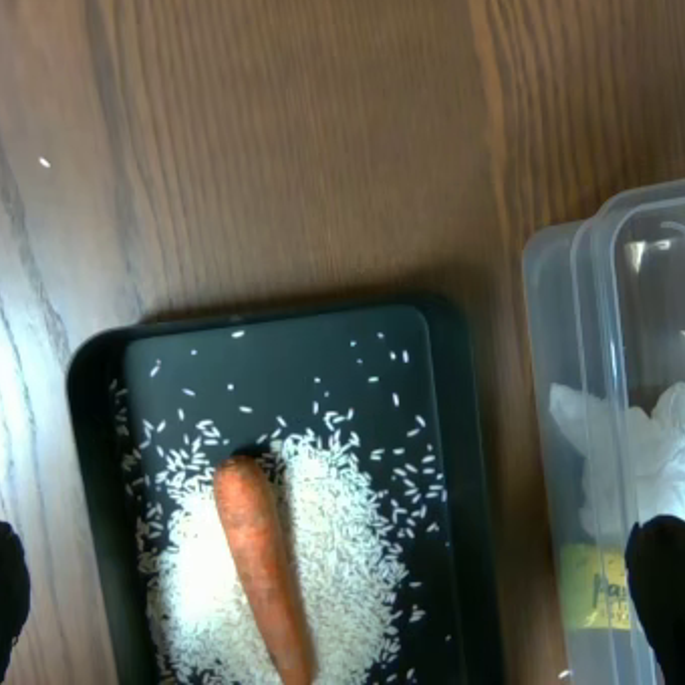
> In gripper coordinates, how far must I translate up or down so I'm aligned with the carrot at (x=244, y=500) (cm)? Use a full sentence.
In the gripper's own frame, the vertical correction needed to align with the carrot at (x=244, y=500) is 14.5cm down.
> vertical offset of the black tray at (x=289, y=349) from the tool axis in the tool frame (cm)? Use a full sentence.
The TCP, moving up or down in the end effector's frame to center on the black tray at (x=289, y=349), needs to go 8.9cm down.
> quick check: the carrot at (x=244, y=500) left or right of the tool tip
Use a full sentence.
The side of the gripper that the carrot at (x=244, y=500) is on is the left.
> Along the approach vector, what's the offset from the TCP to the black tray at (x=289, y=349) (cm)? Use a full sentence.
The axial distance from the jaws to the black tray at (x=289, y=349) is 22.7cm.
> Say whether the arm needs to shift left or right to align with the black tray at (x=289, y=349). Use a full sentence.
To bring the tool in line with the black tray at (x=289, y=349), nudge it left.
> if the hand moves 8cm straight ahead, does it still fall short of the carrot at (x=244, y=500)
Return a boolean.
True
